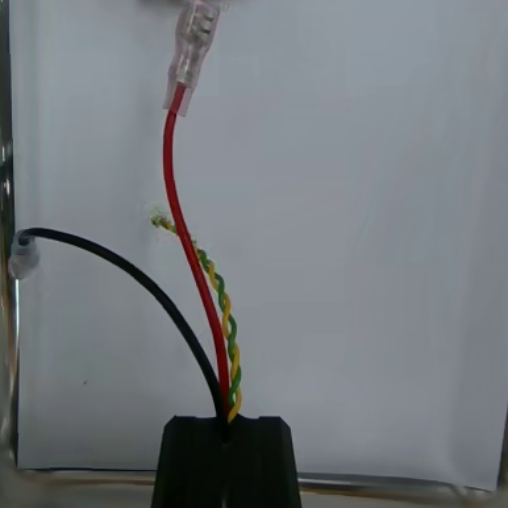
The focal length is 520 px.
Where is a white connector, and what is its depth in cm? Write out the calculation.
Position in the image: (23, 257)
Edges: (20, 279), (29, 237)
Span in pixels = √((29 - 20)² + (279 - 237)²) = 43 px
True span ≈ 1.8 cm
Depth = focal length · true span / span in pixels = 520 · 1.8 / 43 = 21.8 cm
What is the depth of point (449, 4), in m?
0.19
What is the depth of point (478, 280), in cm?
21.3
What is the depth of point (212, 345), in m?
0.22
